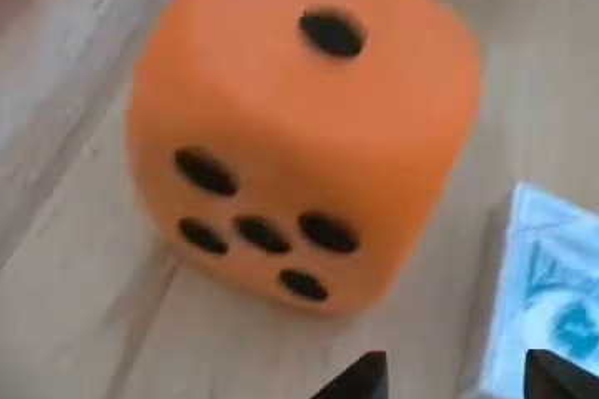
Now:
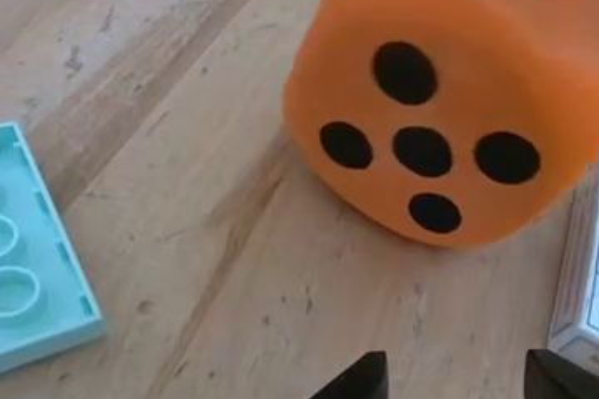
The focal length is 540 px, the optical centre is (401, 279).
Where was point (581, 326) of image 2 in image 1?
[483, 385]
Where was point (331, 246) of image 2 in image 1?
[235, 327]
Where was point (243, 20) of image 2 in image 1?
hidden
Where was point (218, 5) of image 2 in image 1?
[108, 74]
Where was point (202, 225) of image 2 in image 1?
[99, 326]
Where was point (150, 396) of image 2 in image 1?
out of view
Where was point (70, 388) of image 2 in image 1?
out of view
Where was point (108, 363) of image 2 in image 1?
out of view
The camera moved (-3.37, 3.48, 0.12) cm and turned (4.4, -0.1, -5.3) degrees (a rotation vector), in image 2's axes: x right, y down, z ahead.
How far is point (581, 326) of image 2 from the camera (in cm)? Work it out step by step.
Same point in image 1: (483, 385)
Lens distortion: small
Corrected for the turn = (483, 385) rotated by (-4.4, 0.1, 5.3) degrees = (473, 436)
Shift in y = 436 - 326 = 110 px
Pixels from centre = 436 - 279 = 157 px
Depth = (focal length * move down - pixels from centre * move ahead) / shift = (540 * 3.48 - 157 * 0.12) / 110 = (1879.2 - 18.84) / 110 = 1860.36 / 110 = 16.9 cm
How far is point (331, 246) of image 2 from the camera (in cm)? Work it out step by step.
Same point in image 1: (235, 327)
Lens distortion: small
Corrected for the turn = (235, 327) rotated by (-4.4, 0.1, 5.3) degrees = (229, 353)
Shift in y = 353 - 246 = 107 px
Pixels from centre = 353 - 279 = 74 px
Depth = (focal length * move down - pixels from centre * move ahead) / shift = (540 * 3.48 - 74 * 0.12) / 107 = (1879.2 - 8.88) / 107 = 1870.32 / 107 = 17.5 cm
